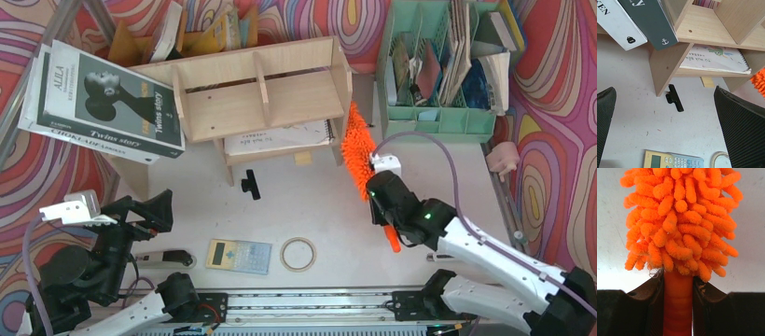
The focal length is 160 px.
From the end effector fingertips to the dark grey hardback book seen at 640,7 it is 4.3 inches.
